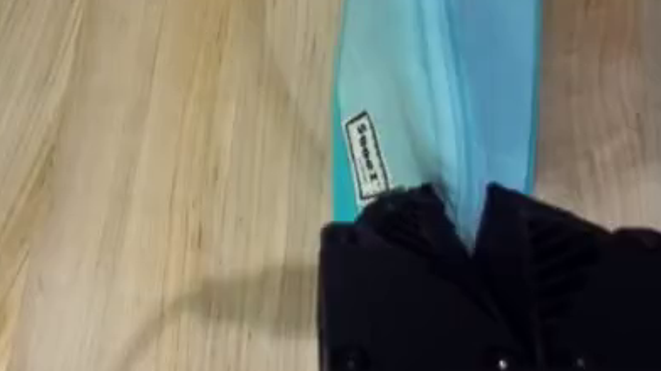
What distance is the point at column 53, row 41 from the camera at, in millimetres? ~314 mm
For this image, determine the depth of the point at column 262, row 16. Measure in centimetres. ~30.2 cm
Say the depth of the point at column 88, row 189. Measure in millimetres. ~294 mm
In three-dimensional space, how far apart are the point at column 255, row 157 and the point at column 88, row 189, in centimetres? ~8.4 cm
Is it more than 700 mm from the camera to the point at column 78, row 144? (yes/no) no
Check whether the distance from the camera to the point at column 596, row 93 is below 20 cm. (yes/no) no
